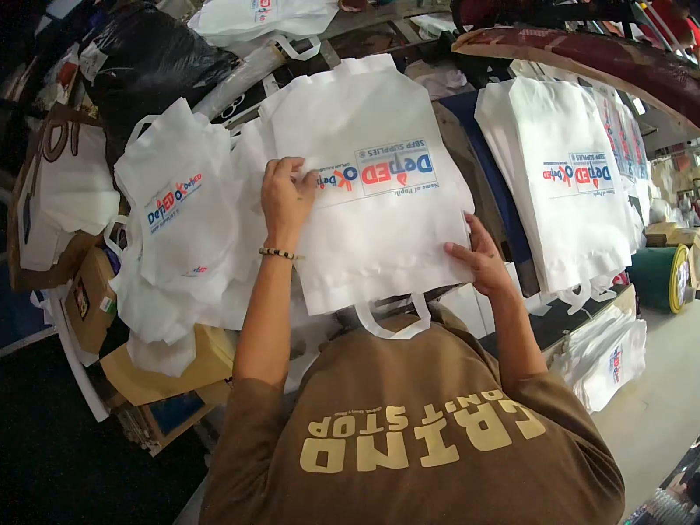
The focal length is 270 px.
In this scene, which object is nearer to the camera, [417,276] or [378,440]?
[378,440]

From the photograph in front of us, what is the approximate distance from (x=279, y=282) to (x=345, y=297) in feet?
0.431

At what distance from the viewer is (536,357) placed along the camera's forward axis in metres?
0.343

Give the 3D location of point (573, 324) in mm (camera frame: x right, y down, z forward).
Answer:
(1021, 288, 895)

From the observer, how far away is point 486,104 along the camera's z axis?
377mm

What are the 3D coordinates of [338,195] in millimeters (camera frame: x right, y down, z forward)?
(-21, -112, 444)

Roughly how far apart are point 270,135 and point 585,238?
63.7cm

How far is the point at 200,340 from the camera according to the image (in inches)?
20.62

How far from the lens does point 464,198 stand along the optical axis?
44.1 cm

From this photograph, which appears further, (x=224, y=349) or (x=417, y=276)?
(x=224, y=349)

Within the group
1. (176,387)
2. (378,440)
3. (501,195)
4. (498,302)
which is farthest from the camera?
(176,387)

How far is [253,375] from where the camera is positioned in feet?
1.149

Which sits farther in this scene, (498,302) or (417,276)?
(417,276)

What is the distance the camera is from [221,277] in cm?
51.8

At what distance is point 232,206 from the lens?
0.537 m

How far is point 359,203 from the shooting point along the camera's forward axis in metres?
0.445

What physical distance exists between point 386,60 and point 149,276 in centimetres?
71.5

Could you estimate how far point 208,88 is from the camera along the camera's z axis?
505 millimetres

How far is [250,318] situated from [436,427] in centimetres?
28.6

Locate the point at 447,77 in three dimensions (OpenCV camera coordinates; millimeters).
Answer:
(222, -439, 496)

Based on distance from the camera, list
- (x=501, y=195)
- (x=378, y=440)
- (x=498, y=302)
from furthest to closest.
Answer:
(x=501, y=195), (x=498, y=302), (x=378, y=440)

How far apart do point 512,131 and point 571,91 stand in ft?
0.757

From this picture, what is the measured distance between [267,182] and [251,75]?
40.7 cm
